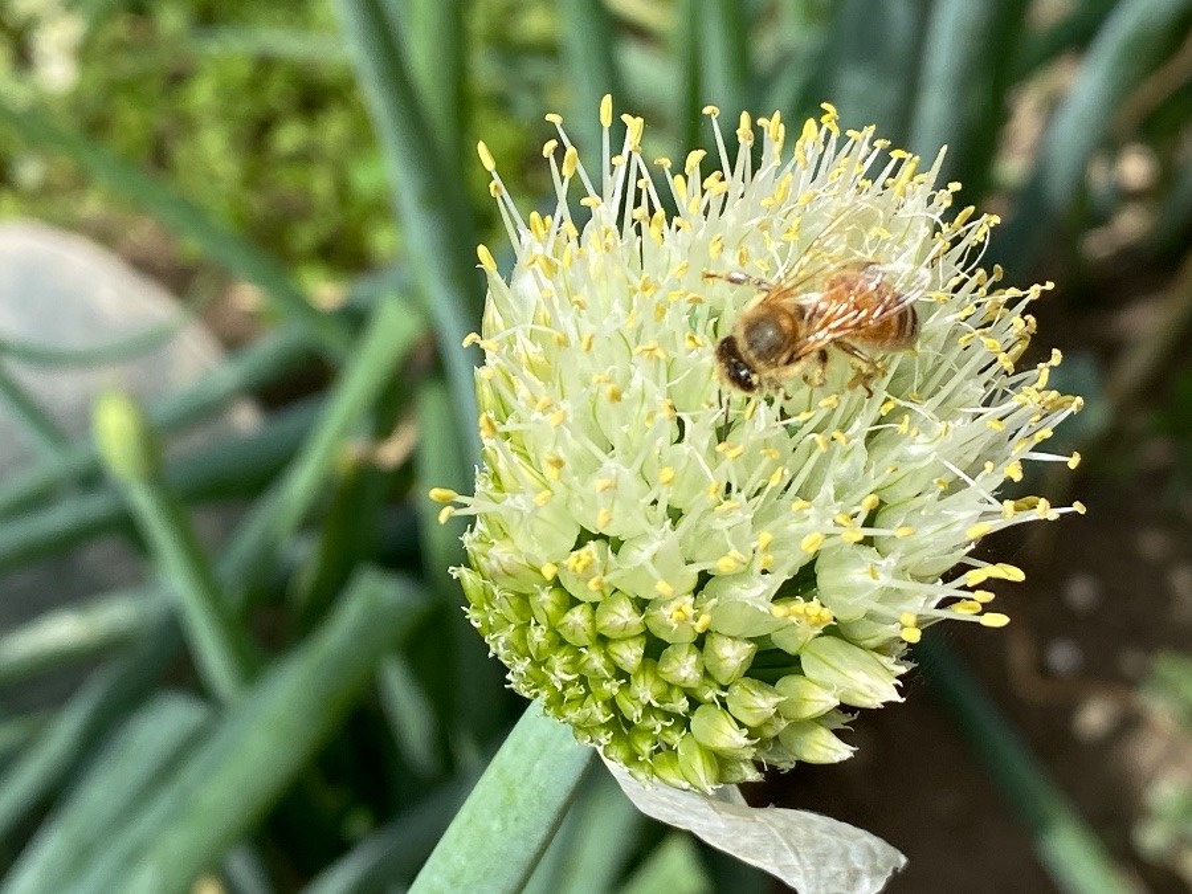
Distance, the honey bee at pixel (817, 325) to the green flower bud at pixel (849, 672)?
2.2 centimetres.

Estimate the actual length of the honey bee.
1.3 centimetres.

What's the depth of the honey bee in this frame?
11.3 centimetres.

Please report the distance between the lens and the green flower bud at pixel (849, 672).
10.6 centimetres.

